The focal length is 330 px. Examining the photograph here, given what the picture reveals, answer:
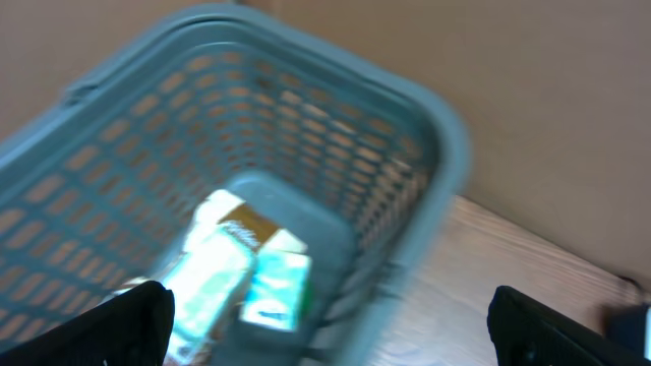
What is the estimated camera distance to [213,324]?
372 mm

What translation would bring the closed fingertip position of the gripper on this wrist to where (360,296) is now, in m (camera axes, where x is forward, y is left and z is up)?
(0.136, -0.025, -0.045)

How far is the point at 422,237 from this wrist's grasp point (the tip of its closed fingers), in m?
0.139

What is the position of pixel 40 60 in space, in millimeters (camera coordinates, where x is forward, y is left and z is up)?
(384, 336, 145)

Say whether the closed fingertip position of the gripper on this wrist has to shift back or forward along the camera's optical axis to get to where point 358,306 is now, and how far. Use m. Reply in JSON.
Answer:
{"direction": "forward", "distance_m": 0.120}

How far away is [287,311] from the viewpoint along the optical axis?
32.4cm

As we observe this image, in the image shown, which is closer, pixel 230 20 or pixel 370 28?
pixel 230 20

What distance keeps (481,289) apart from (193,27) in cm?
50.4

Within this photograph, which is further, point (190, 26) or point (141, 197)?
point (141, 197)

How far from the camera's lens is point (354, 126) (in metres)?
0.339

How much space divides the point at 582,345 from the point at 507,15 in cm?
37.1

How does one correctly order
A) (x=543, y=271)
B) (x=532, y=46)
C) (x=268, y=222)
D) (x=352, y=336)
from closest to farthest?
1. (x=352, y=336)
2. (x=532, y=46)
3. (x=268, y=222)
4. (x=543, y=271)

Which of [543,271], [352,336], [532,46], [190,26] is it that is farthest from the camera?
[543,271]

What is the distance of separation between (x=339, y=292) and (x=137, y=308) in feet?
1.243

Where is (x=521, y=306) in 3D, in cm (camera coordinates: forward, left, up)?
(8.1, -4.8, -3.0)

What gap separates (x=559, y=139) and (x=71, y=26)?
0.612 m

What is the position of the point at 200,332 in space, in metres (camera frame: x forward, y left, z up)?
(0.363, 0.139, -0.165)

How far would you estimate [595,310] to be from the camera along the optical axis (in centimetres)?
48.3

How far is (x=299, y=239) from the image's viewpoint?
0.473 metres

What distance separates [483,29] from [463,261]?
0.327 m

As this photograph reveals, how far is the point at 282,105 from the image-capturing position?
38.0cm

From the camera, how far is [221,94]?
387mm

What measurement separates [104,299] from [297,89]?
33.0cm

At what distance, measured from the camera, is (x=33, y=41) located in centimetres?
37.0

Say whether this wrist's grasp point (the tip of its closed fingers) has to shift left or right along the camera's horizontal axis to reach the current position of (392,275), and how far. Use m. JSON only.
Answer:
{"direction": "right", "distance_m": 0.042}

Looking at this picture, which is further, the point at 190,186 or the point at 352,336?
the point at 190,186

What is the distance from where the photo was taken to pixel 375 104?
0.992 feet
